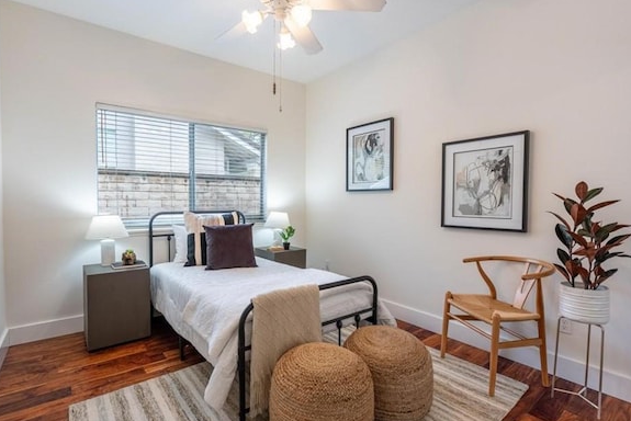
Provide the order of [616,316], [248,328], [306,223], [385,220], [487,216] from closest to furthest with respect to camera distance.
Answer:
1. [248,328]
2. [616,316]
3. [487,216]
4. [385,220]
5. [306,223]

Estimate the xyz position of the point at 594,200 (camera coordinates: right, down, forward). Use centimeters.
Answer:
(185, -7, 222)

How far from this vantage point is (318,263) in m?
4.35

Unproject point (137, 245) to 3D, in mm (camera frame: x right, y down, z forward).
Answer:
(-1821, 354, 3181)

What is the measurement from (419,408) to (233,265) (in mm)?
1819

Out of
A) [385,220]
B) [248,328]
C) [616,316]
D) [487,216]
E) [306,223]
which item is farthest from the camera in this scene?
[306,223]

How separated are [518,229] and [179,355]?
2.83 metres

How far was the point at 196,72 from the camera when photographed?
11.6 ft

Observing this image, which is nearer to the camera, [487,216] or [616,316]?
[616,316]

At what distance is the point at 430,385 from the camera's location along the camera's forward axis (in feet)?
6.15

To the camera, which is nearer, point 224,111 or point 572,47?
point 572,47

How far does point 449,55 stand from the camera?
291cm

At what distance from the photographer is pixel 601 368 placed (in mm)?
2000

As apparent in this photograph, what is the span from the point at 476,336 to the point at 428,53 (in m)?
2.58

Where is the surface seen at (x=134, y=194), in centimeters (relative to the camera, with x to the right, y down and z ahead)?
(-187, -16, 321)

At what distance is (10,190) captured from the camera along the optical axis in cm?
254

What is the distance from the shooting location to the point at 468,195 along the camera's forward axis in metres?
2.81

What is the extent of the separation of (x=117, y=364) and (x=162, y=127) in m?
2.31

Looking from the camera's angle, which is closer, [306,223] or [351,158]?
[351,158]

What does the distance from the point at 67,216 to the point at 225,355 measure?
7.27 ft

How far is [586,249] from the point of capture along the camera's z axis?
1951mm

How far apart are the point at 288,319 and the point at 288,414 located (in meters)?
0.48

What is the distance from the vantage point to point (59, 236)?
276cm
